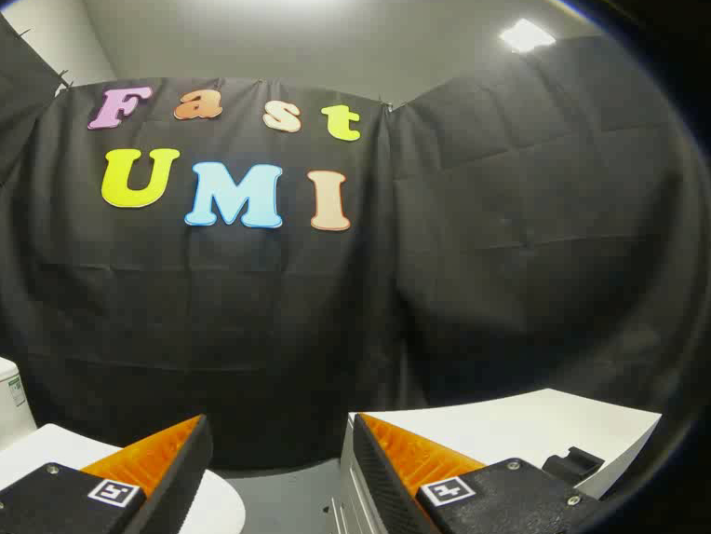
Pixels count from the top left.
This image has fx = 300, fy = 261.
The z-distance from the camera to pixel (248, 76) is 1209 mm.
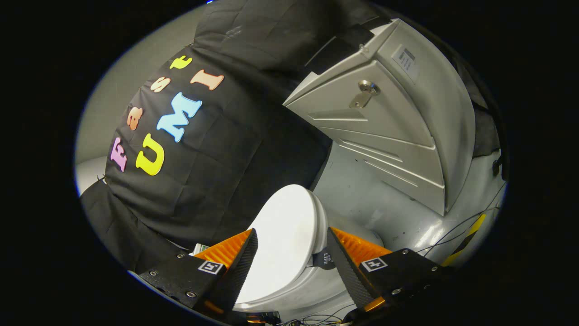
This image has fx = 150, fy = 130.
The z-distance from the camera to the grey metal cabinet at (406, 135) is 136 mm.
